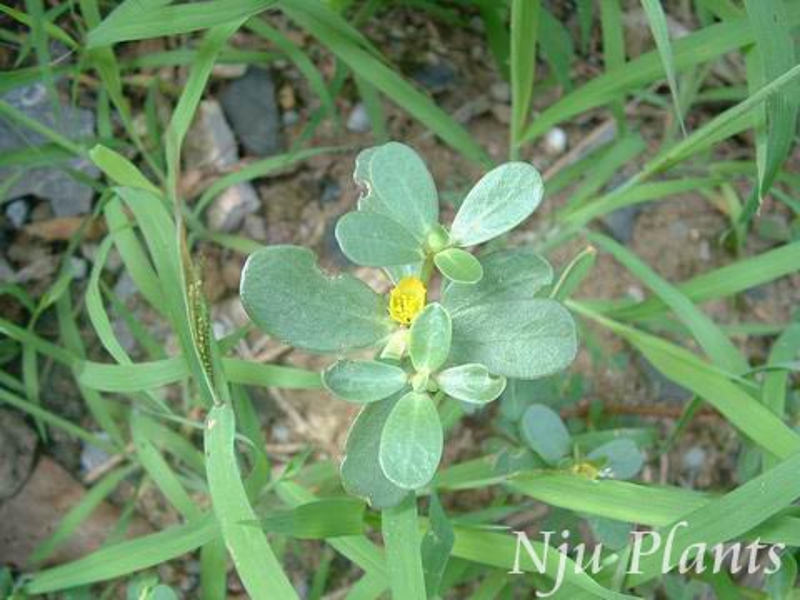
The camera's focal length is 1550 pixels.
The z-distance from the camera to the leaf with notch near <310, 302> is 0.209 metres.
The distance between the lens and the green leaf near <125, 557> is 0.250 metres.
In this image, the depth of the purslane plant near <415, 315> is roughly 0.207 metres.
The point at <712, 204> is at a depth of 0.357 metres.
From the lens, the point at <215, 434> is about 0.222 metres away.
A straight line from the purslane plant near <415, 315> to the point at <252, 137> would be 0.135 metres long.
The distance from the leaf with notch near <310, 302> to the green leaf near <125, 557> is 0.066 metres.
